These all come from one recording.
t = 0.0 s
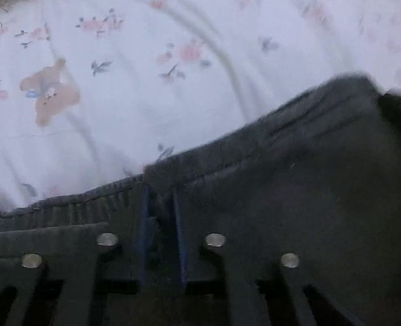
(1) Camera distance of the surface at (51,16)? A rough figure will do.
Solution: approximately 20 centimetres
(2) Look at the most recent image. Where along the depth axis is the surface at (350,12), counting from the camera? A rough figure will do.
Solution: approximately 23 centimetres
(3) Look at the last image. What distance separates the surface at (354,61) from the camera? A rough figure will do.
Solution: approximately 20 centimetres
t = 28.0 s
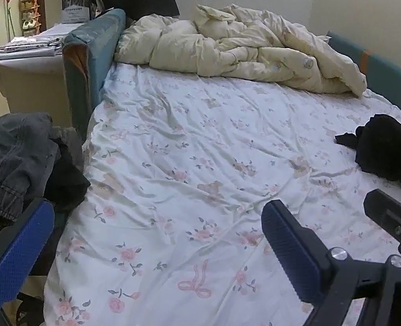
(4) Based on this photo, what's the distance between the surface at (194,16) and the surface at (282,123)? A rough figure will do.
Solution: approximately 67 centimetres
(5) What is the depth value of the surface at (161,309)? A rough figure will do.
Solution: approximately 27 centimetres
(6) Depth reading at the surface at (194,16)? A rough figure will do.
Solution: approximately 99 centimetres
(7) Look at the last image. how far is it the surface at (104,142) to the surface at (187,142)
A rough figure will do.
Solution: approximately 19 centimetres
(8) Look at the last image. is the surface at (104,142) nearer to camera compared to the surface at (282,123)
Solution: yes
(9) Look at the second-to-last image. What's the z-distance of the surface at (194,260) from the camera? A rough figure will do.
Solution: approximately 8 centimetres
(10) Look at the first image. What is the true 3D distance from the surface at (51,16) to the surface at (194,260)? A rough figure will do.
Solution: approximately 28 centimetres
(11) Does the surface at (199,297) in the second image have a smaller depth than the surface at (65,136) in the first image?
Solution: no
